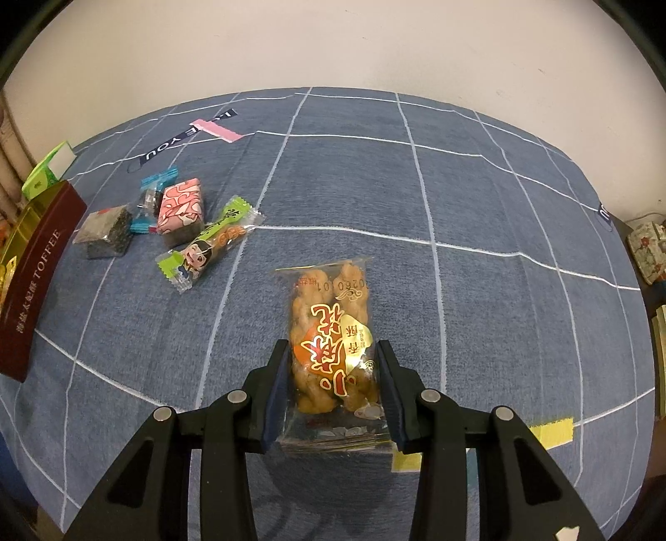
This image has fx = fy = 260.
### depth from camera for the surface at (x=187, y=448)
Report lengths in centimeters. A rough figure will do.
It's roughly 6 centimeters from the lens.

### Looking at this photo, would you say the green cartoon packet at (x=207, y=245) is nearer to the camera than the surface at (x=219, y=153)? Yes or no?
yes

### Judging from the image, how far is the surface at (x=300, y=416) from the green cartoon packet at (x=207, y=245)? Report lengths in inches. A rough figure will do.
Somewhere around 4 inches.

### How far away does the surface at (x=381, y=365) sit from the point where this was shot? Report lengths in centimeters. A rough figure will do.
It's roughly 10 centimeters from the lens.

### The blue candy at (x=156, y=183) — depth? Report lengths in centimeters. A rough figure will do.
16 centimeters, roughly.

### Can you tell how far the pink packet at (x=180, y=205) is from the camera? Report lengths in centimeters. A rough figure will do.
It's about 15 centimeters away.

